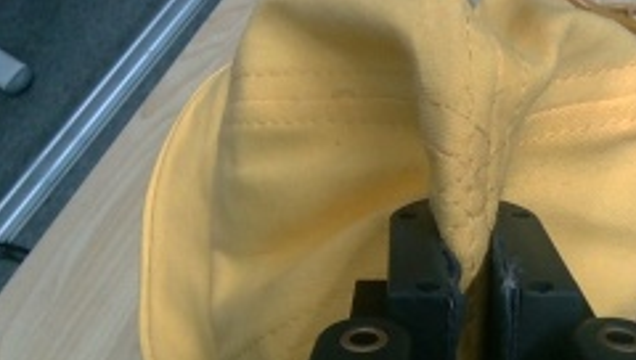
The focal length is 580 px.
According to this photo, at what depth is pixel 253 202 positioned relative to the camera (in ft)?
0.479

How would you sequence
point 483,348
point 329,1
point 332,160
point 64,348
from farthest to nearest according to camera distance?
point 64,348, point 332,160, point 329,1, point 483,348

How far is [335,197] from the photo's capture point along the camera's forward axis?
0.462ft

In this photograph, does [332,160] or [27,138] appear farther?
[27,138]

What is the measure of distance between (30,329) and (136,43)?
39.91 inches

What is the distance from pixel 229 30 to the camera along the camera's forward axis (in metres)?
0.476

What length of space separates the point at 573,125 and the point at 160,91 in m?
0.389

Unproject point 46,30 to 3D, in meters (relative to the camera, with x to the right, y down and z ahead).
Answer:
(-0.594, -0.329, 1.418)

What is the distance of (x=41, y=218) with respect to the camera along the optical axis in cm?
121.8

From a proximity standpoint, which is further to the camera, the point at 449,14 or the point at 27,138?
the point at 27,138

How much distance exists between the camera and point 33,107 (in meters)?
1.337

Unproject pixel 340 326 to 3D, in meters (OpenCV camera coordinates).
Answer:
(0.003, 0.019, 0.074)

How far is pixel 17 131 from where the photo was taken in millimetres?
1324

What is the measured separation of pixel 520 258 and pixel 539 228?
0.012 m

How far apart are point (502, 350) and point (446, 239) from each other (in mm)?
21

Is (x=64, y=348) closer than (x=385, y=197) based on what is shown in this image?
No

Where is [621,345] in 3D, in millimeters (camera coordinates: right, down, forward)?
(38, 21, 66)

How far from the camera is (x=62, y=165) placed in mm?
1256

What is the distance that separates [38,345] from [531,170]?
38.5 centimetres

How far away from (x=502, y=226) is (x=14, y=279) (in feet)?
1.393

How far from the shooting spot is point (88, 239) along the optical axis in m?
0.434

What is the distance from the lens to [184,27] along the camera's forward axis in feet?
4.322

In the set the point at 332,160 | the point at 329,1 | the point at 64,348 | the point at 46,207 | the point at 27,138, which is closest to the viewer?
the point at 329,1
